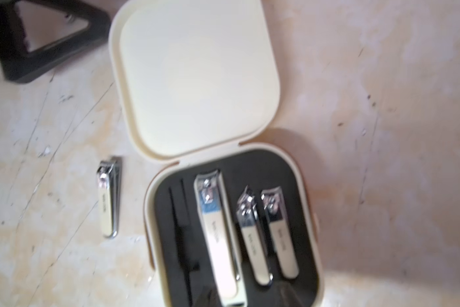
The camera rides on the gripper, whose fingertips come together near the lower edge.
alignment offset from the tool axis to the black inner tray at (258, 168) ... 1 centimeter to the right, 3 centimeters up.
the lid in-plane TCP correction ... 3 centimeters to the left, 8 centimeters up.
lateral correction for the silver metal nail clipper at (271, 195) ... Right.
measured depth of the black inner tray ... 14 centimeters.
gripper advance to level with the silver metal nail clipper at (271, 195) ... 6 centimeters.
